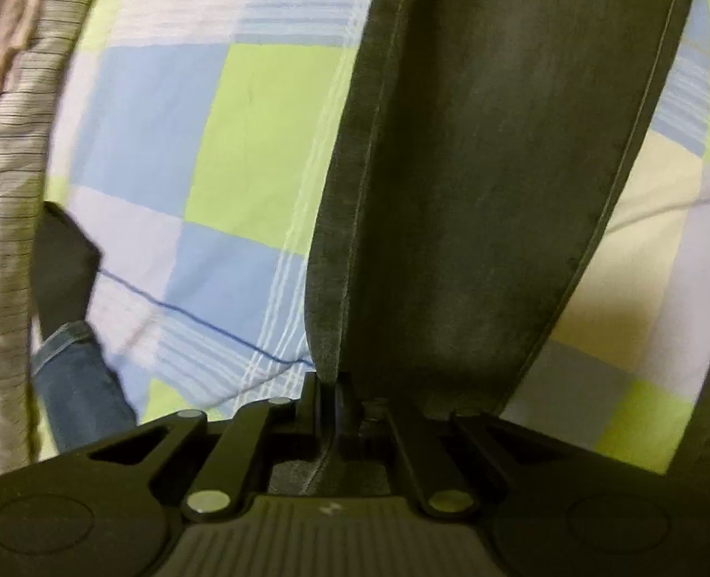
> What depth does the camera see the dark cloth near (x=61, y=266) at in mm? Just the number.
322
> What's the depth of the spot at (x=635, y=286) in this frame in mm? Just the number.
189
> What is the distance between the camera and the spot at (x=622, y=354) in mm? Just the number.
195
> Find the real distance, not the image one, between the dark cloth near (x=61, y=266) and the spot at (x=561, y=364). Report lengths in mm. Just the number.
415
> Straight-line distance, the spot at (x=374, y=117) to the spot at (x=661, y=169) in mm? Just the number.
162
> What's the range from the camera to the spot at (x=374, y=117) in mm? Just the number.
200
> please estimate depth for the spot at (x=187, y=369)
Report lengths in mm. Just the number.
290
